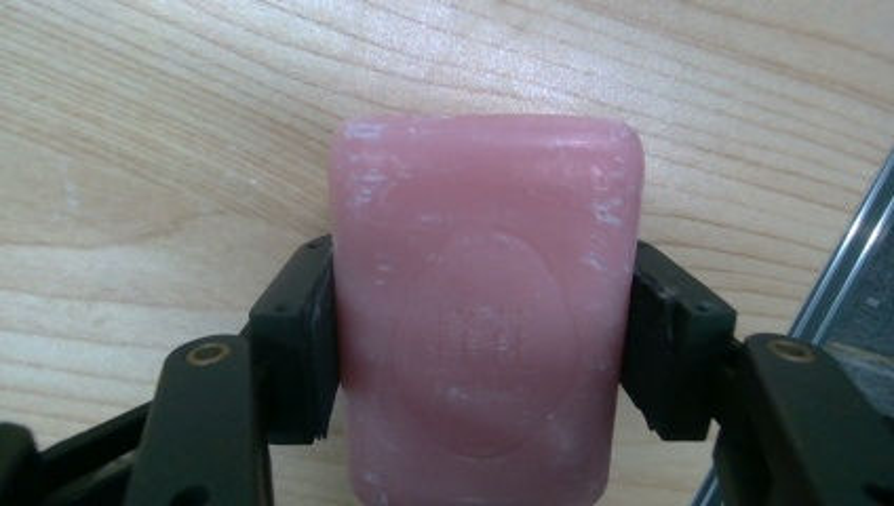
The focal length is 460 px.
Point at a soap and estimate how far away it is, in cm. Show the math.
Position in the image: (488, 306)
Endpoints: (338, 310), (627, 310)
Span in pixels = 627 - 338 = 289 px
Real span ≈ 4.8 cm
Distance from the camera = focal length * real span / span in pixels = 460 * 4.8 / 289 = 7.6 cm
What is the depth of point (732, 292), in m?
0.112
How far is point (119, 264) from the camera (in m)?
0.102
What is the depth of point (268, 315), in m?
0.067
